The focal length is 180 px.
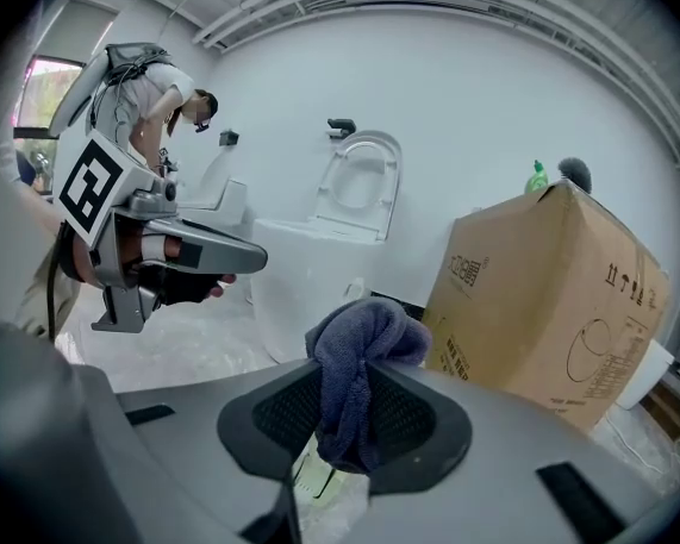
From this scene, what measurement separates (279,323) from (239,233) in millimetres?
1296

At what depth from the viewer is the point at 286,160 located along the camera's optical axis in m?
1.164

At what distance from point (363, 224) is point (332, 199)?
0.188 meters

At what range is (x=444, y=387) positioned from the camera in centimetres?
6.3

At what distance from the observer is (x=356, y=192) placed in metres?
0.814

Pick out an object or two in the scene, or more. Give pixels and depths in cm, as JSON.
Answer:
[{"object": "cloth", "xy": [355, 374], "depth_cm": 9.6}]

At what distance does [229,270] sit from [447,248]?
1035 mm

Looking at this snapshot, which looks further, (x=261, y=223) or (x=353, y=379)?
(x=261, y=223)

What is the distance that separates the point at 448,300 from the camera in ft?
2.094

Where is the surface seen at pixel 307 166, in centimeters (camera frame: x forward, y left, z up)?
(112.0, 22.5, 72.5)

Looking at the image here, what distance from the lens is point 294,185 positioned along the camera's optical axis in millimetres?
1177

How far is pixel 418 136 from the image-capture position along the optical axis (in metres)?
0.852

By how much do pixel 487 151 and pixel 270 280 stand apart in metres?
1.279

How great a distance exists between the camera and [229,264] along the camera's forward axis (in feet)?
0.473

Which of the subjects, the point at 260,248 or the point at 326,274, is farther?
the point at 326,274

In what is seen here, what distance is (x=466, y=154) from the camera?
0.782 meters

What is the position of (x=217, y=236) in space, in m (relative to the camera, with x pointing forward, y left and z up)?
(0.140, 0.108, 0.031)
